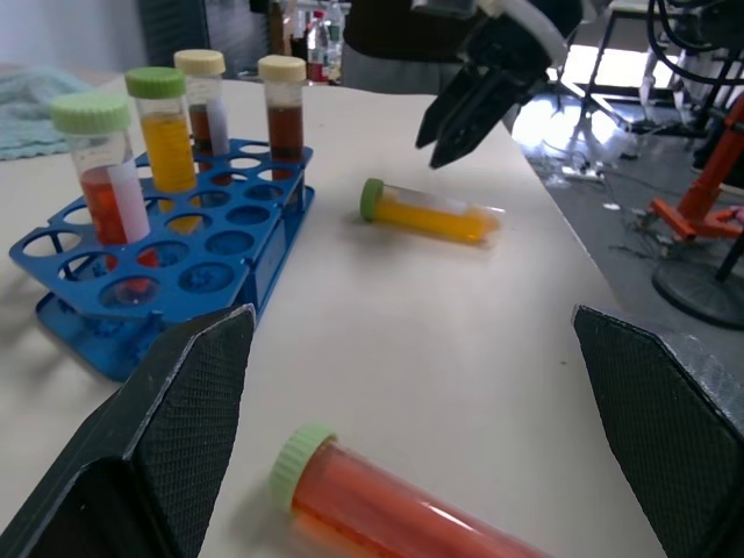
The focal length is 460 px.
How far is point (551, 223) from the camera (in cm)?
41.3
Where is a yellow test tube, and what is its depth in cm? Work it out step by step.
Position in the image: (460, 221)
Opposite edges: (362, 197), (494, 231)
Span in pixels = √((494 - 362)² + (231 - 197)²) = 136 px
Physical span ≈ 11.0 cm
Depth = focal length · physical span / span in pixels = 460 · 11.0 / 136 = 37.2 cm
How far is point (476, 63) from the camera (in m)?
0.33
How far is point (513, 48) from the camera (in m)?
0.31
